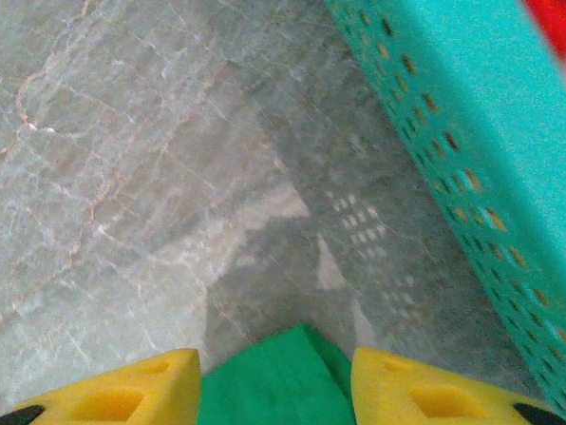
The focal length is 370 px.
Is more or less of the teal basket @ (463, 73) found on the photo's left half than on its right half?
less

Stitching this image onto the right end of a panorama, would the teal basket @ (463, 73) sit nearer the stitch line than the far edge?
no

